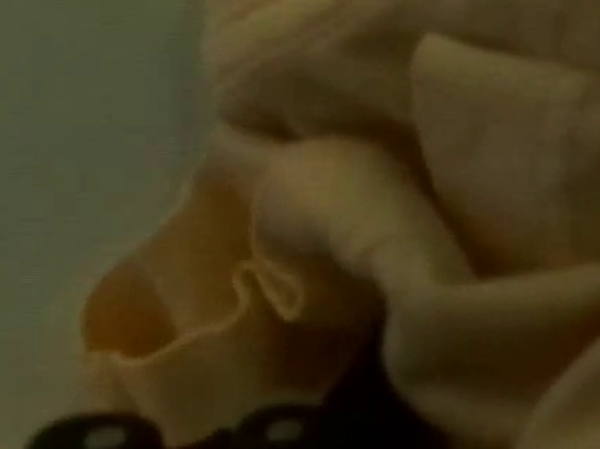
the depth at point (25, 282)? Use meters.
0.169
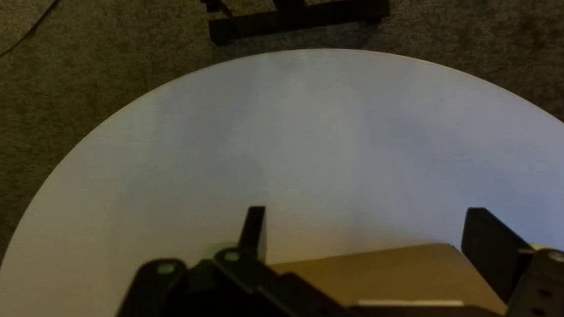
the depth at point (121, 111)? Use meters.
0.679
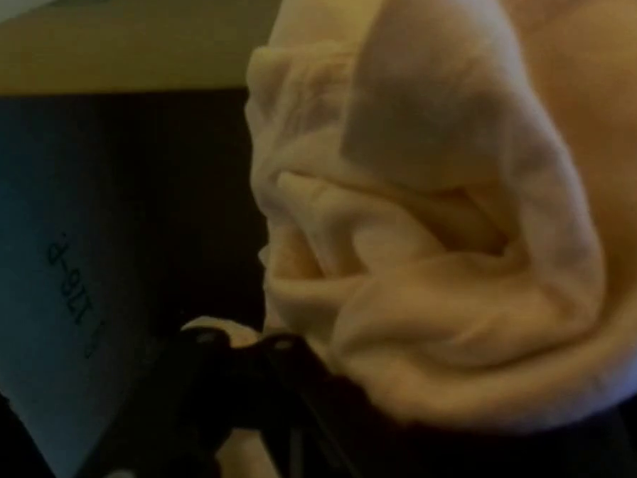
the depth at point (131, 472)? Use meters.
0.082
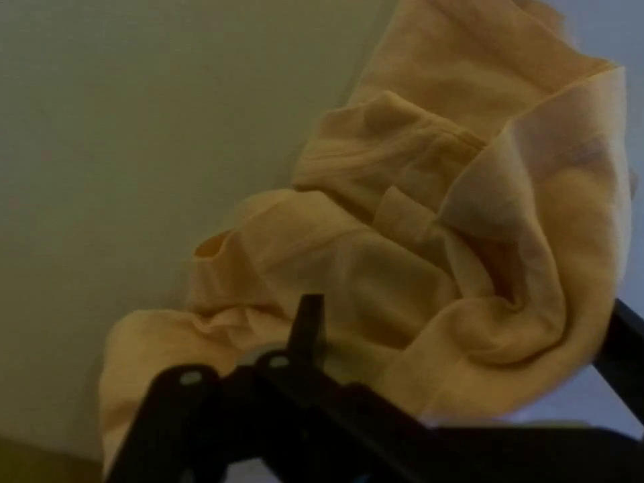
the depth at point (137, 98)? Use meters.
0.202
